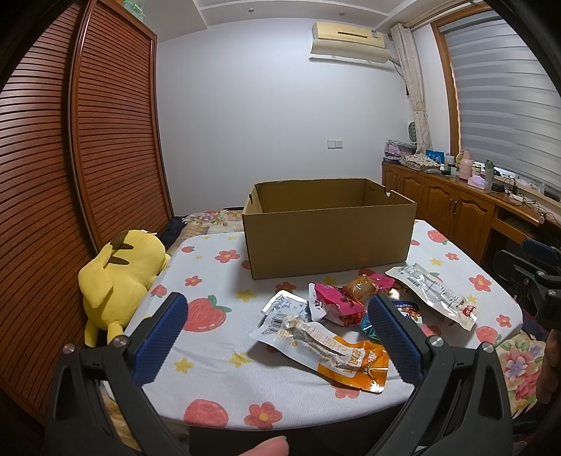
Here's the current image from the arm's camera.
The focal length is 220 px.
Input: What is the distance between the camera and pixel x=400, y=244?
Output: The depth is 14.1 in.
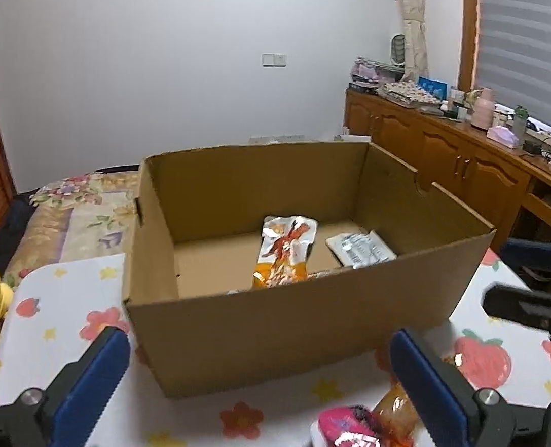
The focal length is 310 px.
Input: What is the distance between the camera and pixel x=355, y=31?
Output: The depth is 77.3 in.
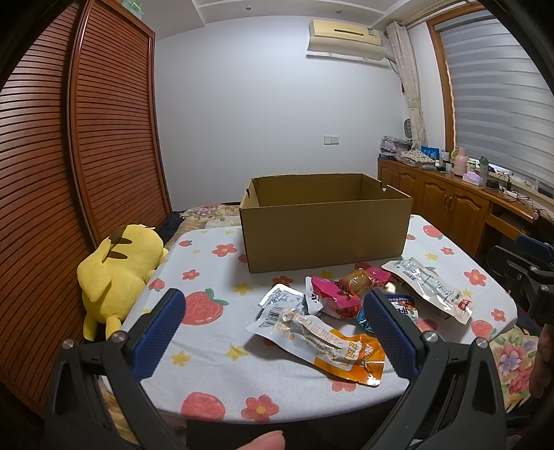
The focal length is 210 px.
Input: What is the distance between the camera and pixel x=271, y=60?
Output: The depth is 66.5 in.
